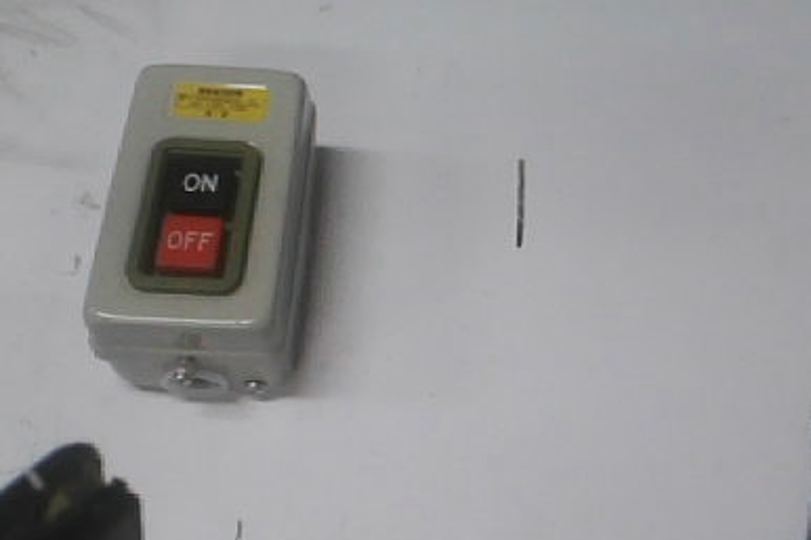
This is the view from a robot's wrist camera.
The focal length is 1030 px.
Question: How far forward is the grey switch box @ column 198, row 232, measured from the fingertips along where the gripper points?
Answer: 7.4 inches

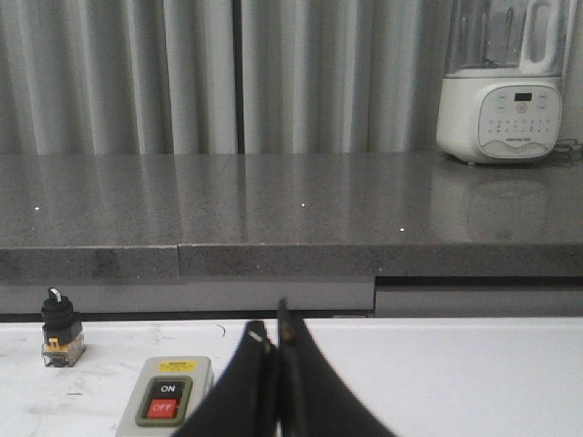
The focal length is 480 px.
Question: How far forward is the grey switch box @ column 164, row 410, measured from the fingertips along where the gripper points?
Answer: 6.9 inches

